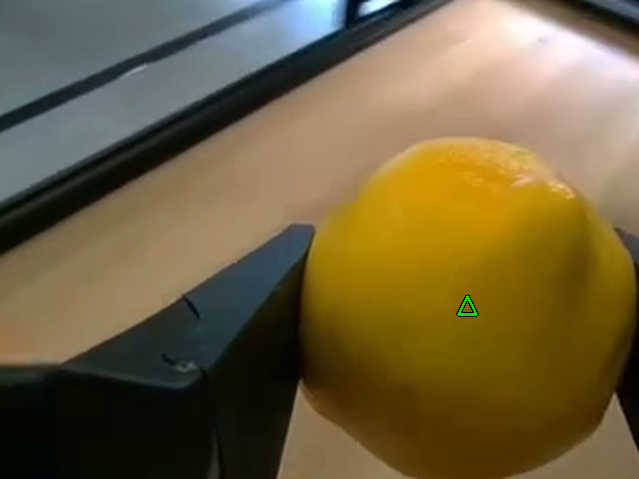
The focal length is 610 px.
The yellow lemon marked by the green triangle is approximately 4.6 centimeters in width.
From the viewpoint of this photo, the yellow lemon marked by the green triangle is 7.5 centimeters away.
